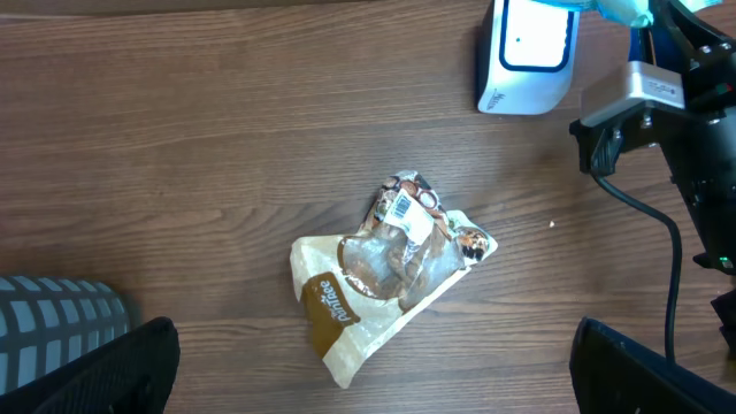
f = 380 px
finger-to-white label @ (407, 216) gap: 29 cm
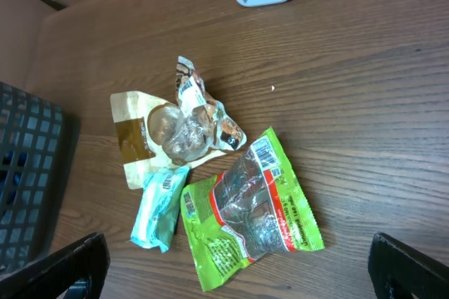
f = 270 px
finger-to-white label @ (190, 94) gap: 31 cm
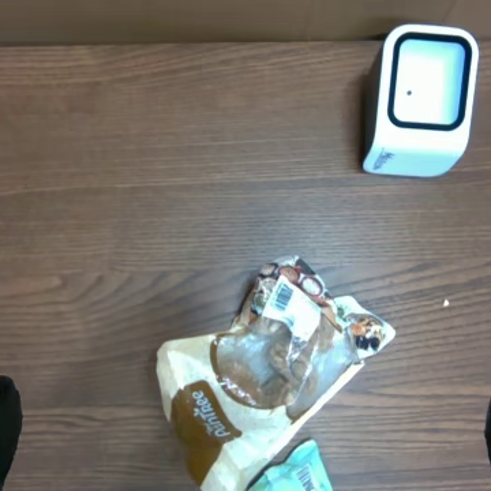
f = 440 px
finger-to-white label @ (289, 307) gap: 29 cm
